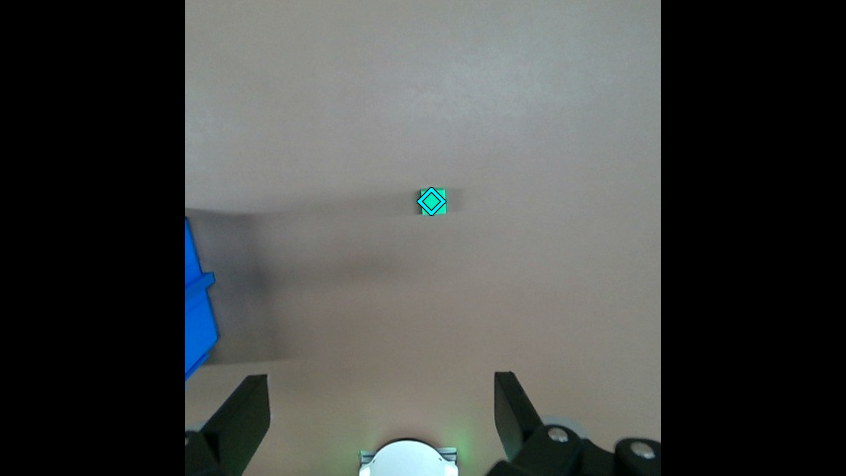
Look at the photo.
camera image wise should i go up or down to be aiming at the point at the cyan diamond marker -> Up, in its own frame.
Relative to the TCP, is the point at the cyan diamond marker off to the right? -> yes
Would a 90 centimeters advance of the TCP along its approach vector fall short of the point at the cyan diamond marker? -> no
